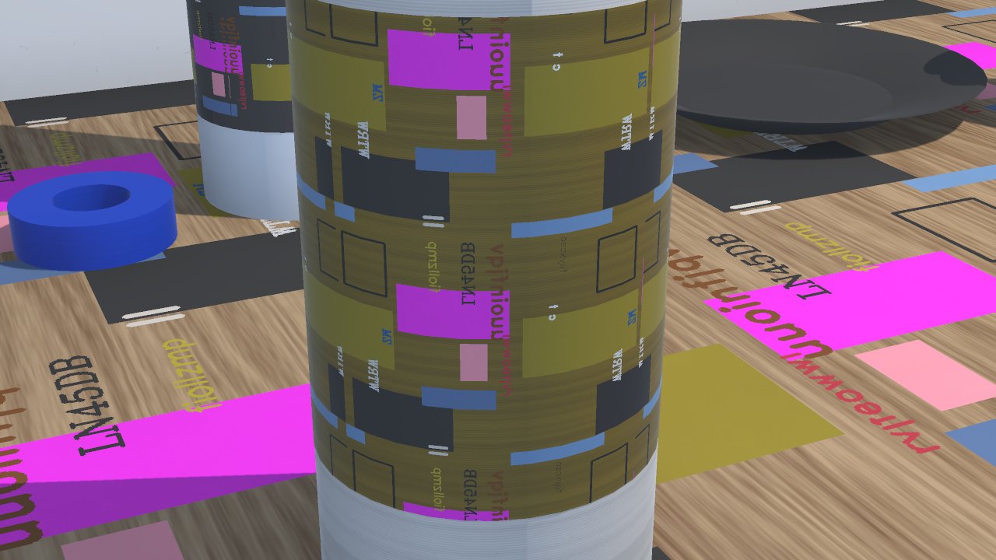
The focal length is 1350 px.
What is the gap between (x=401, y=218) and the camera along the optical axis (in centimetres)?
28.0

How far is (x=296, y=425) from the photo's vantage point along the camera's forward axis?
0.426m

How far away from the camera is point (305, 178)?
29.9cm

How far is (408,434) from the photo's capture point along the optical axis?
301 millimetres

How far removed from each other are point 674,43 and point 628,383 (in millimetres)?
77

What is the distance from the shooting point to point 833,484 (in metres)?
0.394

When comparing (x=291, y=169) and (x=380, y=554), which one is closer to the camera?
(x=380, y=554)

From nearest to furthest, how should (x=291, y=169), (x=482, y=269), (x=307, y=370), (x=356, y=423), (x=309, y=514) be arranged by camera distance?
(x=482, y=269) < (x=356, y=423) < (x=309, y=514) < (x=307, y=370) < (x=291, y=169)

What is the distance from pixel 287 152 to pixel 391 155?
309 mm

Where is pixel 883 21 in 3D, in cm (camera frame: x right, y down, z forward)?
(26.7, -17.9, 93.6)

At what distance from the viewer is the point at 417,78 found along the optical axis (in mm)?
266

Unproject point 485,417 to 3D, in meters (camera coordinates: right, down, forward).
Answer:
(-0.003, 0.030, 0.295)

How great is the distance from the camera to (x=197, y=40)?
22.66 inches

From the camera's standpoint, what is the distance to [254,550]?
364 mm

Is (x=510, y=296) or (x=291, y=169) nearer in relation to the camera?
(x=510, y=296)

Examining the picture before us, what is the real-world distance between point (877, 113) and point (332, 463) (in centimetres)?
48.6

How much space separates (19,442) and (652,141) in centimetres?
23.4

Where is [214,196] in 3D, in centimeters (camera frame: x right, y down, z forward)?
(-12.6, -3.7, 60.2)

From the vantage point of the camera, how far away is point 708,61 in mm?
815

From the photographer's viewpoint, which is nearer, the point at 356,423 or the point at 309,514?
the point at 356,423

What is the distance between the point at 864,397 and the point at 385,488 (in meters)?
0.197

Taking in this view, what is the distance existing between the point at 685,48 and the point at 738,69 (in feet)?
0.124

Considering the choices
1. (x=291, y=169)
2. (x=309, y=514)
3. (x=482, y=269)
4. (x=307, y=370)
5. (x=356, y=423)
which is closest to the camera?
(x=482, y=269)
